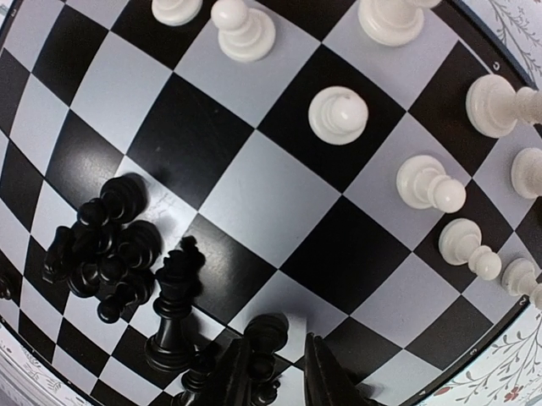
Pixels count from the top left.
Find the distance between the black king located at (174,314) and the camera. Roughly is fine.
roughly 0.09 metres
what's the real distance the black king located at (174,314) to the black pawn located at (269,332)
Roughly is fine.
roughly 0.03 metres
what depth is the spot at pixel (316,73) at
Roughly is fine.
roughly 0.07 metres
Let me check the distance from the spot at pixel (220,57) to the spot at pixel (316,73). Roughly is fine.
roughly 0.03 metres
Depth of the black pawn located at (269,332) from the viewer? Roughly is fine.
roughly 0.09 metres
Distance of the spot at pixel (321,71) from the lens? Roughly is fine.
roughly 0.07 metres
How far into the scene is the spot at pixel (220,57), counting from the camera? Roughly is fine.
roughly 0.08 metres
